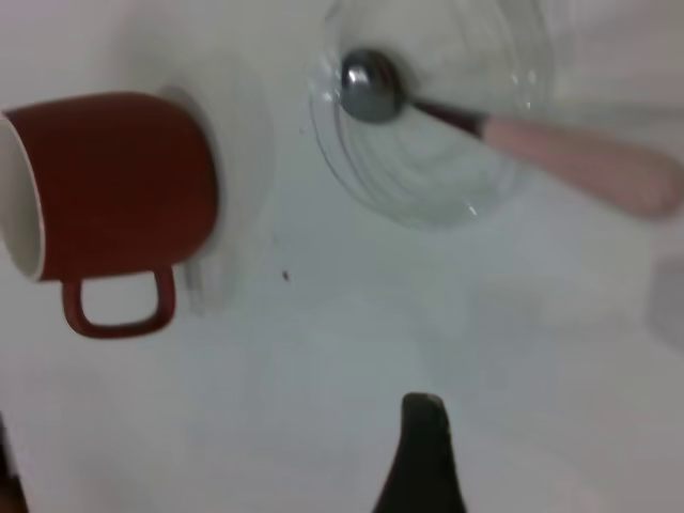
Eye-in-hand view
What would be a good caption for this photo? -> A red mug lies on its side near a clear glass dish and a pink-handled spoon on a white surface.
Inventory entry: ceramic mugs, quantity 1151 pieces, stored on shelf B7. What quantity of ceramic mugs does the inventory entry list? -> The inventory entry lists 1151 pieces.
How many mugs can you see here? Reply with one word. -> One
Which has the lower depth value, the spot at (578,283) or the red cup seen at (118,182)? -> The spot at (578,283).
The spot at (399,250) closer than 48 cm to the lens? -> Yes.
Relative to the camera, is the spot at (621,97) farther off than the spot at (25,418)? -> No.
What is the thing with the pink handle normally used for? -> Stirring or scooping food
